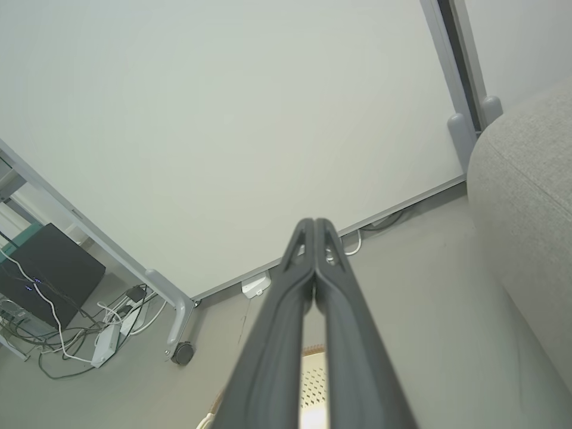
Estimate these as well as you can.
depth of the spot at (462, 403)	43.1 cm.
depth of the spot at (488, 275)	55.5 cm.
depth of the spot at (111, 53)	61.3 cm.
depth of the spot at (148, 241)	89.1 cm.
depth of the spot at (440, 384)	47.0 cm.
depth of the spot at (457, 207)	73.8 cm.
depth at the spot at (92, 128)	70.7 cm.
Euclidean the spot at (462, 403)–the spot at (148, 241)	85.1 cm.
